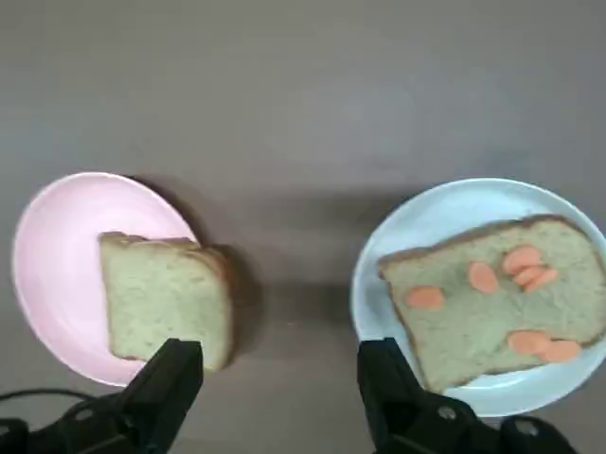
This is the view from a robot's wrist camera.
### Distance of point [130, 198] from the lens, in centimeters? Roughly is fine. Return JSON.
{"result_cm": 32}

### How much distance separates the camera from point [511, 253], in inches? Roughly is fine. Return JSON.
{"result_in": 10}

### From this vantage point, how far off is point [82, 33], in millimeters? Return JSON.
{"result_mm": 317}

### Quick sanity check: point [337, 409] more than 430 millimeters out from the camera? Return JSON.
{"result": false}

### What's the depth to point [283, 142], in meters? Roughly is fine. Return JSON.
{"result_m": 0.30}

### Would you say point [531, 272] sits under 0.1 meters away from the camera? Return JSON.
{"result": false}

